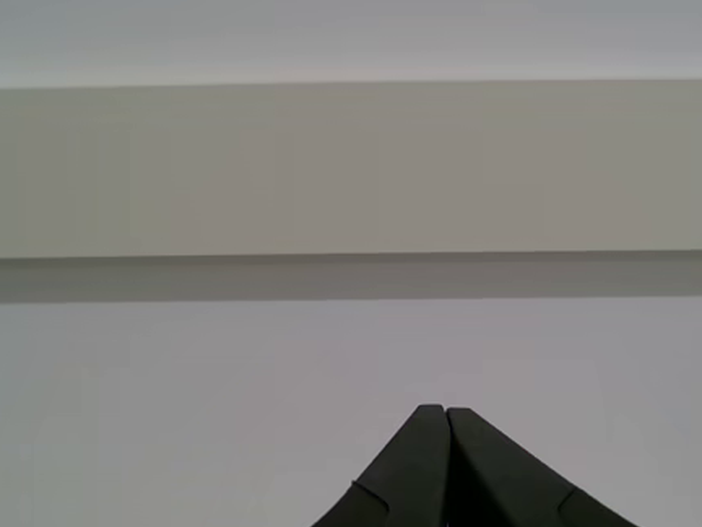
is the point at [426, 106] nearer to camera compared to the point at [437, 326] -> Yes.
Looking at this photo, what's the depth of the point at [296, 152], in cm? -> 46.5 cm.
Out of the point at [418, 288] and the point at [434, 30], which one is the farther away? -> The point at [418, 288].
Work out how far the point at [506, 204] is from the camera's viewpoint. In cm, please. -> 46.5 cm.
Estimate the distance that separates the point at [434, 30] and the point at [506, 204]. In cm, please. -> 13.1 cm.
The point at [665, 239] — depth, in cm? -> 46.5 cm.
